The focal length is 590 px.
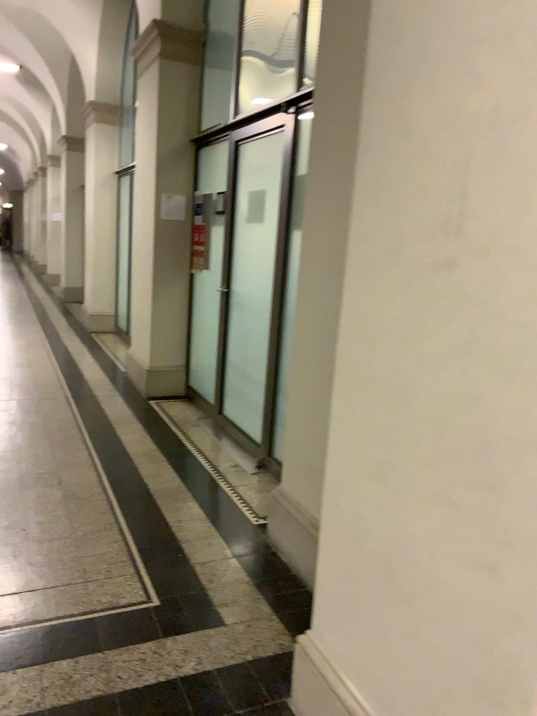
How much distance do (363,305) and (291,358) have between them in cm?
190

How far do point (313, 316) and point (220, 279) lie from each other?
7.15 feet

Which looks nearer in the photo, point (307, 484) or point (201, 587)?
point (201, 587)

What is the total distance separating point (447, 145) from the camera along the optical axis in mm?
1215

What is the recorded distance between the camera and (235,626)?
84.0 inches

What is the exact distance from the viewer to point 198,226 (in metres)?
4.99

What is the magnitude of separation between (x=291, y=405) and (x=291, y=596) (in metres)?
1.11

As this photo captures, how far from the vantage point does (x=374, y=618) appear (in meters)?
1.47

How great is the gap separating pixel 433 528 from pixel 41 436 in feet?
10.6

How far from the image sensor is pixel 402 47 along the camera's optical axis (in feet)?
4.47

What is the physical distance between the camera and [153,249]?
493cm

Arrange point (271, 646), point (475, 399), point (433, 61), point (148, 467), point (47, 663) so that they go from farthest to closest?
point (148, 467) → point (271, 646) → point (47, 663) → point (433, 61) → point (475, 399)

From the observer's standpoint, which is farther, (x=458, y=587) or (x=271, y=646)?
(x=271, y=646)

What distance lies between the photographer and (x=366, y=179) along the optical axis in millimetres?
1513

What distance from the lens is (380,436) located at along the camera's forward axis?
146 centimetres

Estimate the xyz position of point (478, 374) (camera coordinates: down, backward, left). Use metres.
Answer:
(0.05, -1.13, -0.40)

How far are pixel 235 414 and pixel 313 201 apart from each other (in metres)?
2.24

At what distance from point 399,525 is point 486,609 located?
29 centimetres

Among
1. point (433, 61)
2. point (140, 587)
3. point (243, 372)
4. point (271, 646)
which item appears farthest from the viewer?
point (243, 372)

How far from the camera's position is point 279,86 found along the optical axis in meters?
4.00

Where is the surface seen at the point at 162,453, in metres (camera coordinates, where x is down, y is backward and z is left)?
(0.66, -3.78, 0.67)

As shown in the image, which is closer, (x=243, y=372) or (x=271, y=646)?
(x=271, y=646)

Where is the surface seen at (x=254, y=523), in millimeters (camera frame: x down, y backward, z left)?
(855, -2936, 64)
